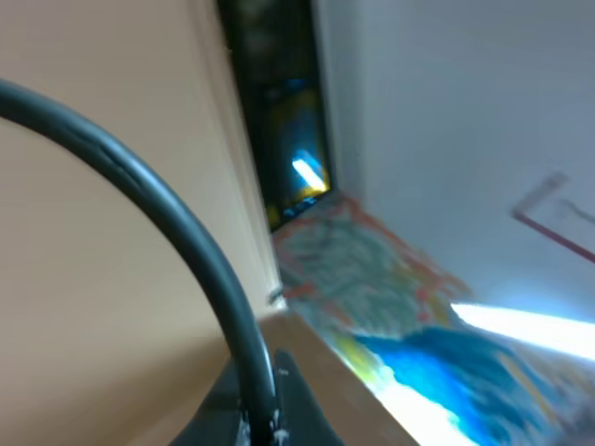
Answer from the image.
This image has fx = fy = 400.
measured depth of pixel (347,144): 2.946 m
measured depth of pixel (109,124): 0.484 m
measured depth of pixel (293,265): 3.014 m
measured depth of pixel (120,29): 0.430 m
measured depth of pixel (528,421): 2.186 m
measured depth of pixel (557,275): 2.219 m
